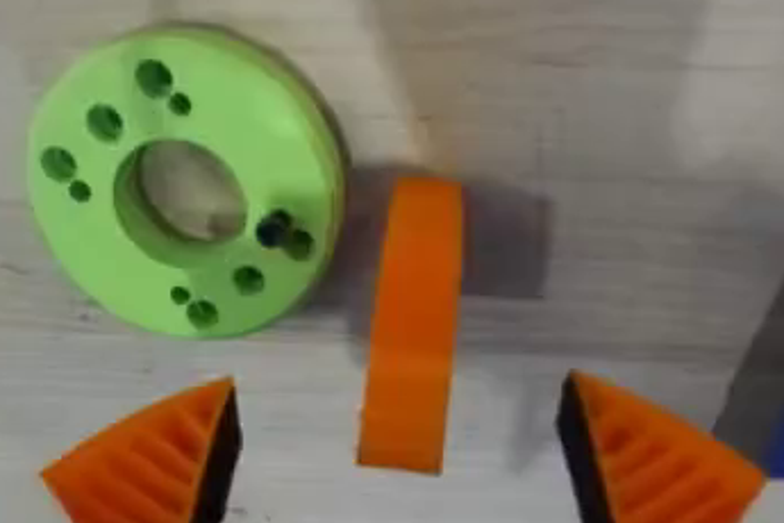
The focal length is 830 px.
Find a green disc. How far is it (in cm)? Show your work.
Location: (180, 82)
Endpoints: (30, 181), (344, 181)
Size in pixels = 344 - 30 = 314 px
True size ≈ 8.8 cm
Depth = focal length · true size / size in pixels = 830 · 8.8 / 314 = 23.3 cm
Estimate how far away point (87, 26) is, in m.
0.230
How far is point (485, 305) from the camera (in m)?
0.264
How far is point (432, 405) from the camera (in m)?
0.187
